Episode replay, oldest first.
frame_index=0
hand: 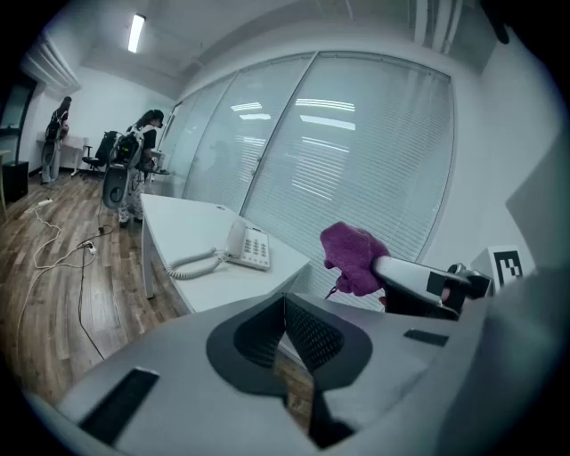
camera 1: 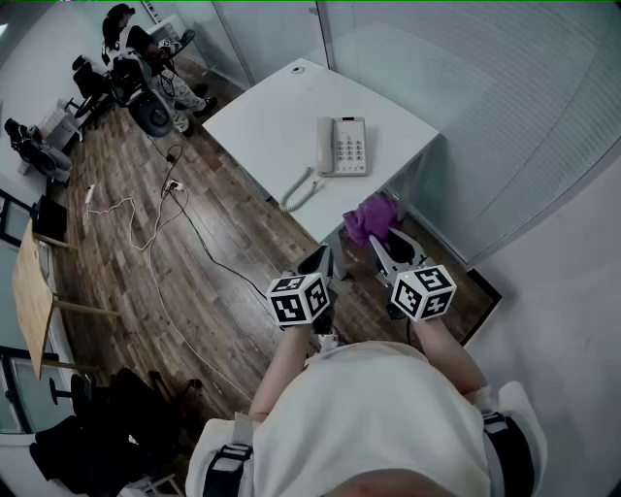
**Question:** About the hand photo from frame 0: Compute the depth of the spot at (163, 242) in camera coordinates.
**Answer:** Approximately 32.9cm.

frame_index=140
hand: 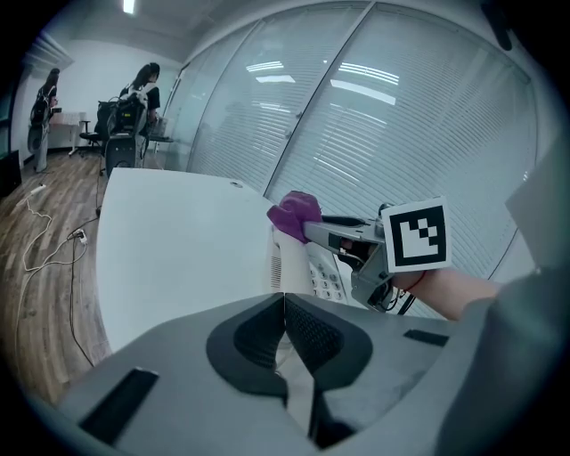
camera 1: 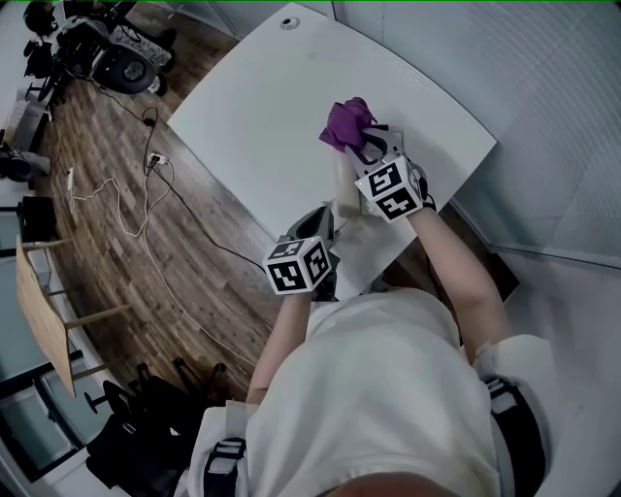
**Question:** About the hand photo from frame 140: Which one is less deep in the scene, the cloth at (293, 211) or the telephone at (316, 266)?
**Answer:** The cloth.

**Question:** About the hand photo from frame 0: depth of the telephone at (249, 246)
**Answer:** Approximately 48.5cm.

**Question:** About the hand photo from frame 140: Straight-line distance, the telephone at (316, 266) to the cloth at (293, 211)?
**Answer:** Approximately 13.1cm.

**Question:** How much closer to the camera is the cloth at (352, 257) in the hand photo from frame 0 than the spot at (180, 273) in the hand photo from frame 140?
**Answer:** 4.8cm.

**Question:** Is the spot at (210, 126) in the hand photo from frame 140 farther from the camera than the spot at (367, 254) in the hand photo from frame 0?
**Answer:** Yes.

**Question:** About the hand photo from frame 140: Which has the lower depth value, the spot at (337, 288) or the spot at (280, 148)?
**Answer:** The spot at (337, 288).

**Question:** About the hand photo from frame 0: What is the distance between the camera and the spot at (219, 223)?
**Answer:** Approximately 66.8cm.

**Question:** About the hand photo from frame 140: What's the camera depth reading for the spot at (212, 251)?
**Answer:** Approximately 25.4cm.

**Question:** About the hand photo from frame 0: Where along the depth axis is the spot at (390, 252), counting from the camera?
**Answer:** Approximately 58.5cm.

